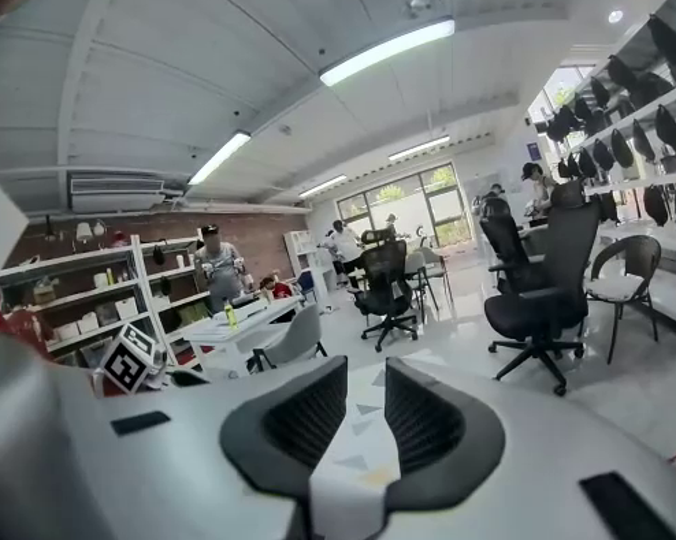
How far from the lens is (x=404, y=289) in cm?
193.6

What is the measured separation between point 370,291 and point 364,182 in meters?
3.555

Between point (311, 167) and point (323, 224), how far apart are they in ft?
5.072

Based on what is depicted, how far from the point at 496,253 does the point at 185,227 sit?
464.4cm

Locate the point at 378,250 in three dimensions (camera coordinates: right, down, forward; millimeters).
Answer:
(356, -171, 1791)

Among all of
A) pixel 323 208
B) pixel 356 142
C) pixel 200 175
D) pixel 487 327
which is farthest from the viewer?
pixel 323 208

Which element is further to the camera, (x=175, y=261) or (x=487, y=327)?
(x=175, y=261)

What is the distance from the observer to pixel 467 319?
1.910 meters

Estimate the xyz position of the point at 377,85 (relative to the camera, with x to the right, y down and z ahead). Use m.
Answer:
(0.401, -2.210, 1.899)

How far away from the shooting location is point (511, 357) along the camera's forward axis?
1116 mm

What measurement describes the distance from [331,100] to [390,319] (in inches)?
106.46

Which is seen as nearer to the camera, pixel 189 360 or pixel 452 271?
pixel 189 360

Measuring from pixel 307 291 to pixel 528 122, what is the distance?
21.800 feet

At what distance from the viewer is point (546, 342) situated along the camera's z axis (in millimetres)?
871

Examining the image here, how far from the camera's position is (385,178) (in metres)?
4.464

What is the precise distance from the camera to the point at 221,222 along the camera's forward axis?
404.9 cm

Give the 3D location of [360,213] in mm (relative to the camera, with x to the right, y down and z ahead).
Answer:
(526, -1348, 4786)

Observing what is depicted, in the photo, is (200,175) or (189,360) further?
(200,175)

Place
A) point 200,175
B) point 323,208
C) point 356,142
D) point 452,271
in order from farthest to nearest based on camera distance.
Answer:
point 323,208
point 452,271
point 356,142
point 200,175

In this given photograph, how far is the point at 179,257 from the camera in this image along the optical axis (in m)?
2.764

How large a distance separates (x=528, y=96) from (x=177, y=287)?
20.737ft

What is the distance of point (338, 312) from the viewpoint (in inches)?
142.98

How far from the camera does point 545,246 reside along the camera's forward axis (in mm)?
1373
